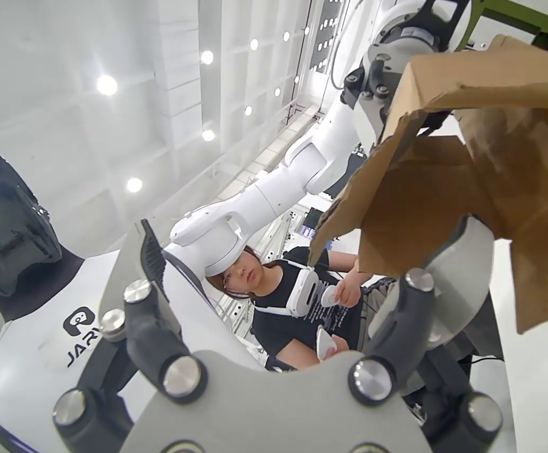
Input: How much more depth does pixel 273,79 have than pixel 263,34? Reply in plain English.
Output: The additional distance from the camera to pixel 273,79, beyond pixel 263,34, is 92cm.
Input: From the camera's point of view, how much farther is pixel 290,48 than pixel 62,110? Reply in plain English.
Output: The front-to-back separation from pixel 62,110 back to pixel 290,48 is 247cm.
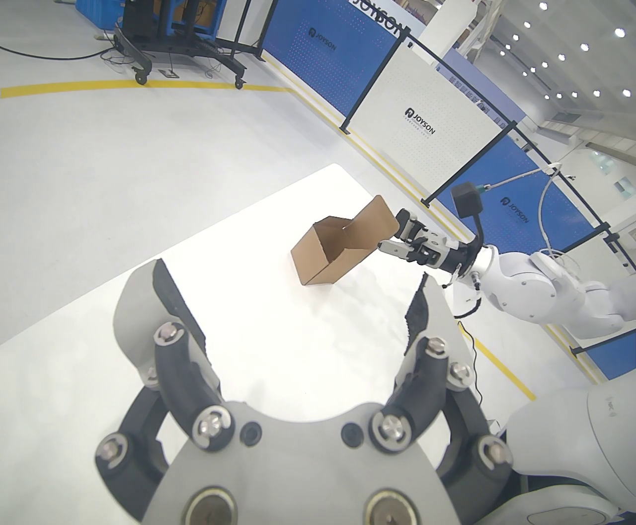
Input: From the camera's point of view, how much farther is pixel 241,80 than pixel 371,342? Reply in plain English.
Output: The front-to-back separation from pixel 371,342 back to pixel 241,80 is 171cm.
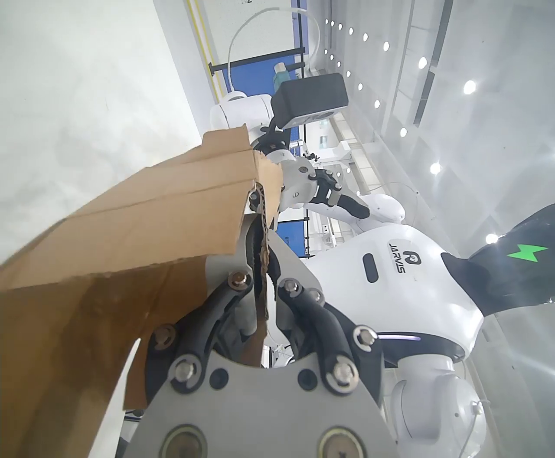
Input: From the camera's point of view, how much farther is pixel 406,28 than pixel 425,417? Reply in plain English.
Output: The front-to-back separation from pixel 425,417 back to pixel 406,28 is 352cm.
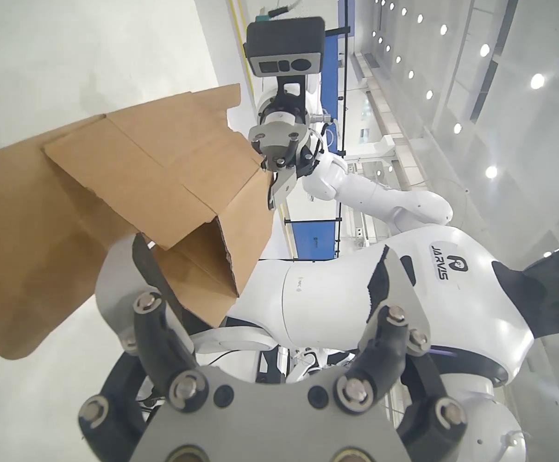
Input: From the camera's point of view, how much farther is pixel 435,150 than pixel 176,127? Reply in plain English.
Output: The front-to-back separation from pixel 176,127 back to pixel 435,150 is 494cm.
